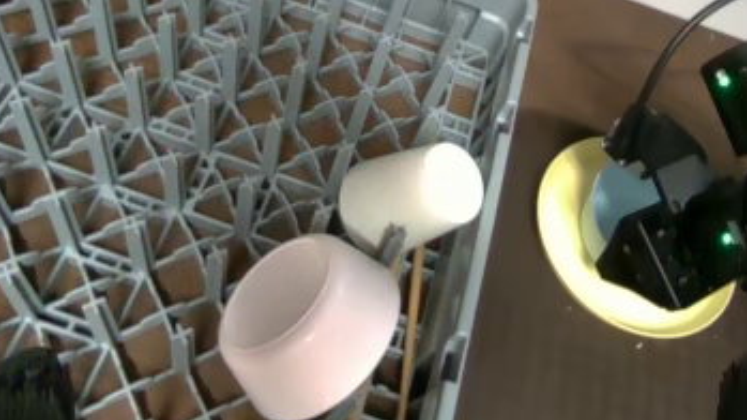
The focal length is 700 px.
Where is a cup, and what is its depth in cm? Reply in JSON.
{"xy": [309, 322], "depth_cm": 39.4}
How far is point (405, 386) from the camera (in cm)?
49.2
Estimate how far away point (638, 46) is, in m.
0.738
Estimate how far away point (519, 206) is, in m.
0.604
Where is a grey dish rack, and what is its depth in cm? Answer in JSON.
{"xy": [90, 118], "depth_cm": 55.2}
